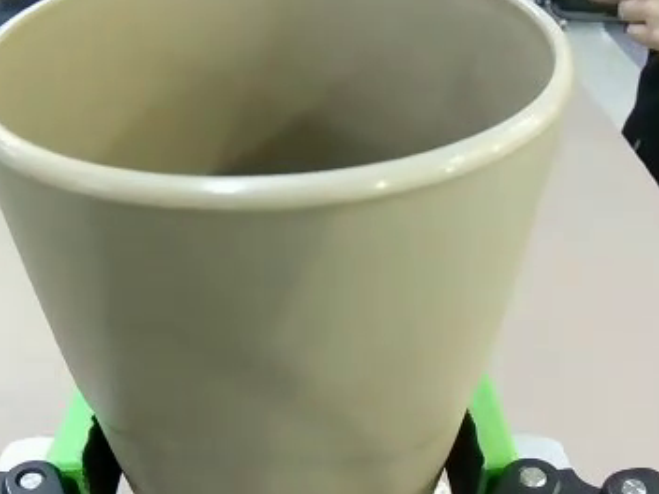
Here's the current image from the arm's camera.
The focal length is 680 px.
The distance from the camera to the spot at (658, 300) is 27.0 cm.
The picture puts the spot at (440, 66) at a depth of 10.6 cm.
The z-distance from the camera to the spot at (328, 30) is 11.5 cm.
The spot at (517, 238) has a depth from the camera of 7.5 cm.
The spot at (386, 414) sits 8.1 cm from the camera.
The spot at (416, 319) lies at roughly 7.0 cm from the camera.
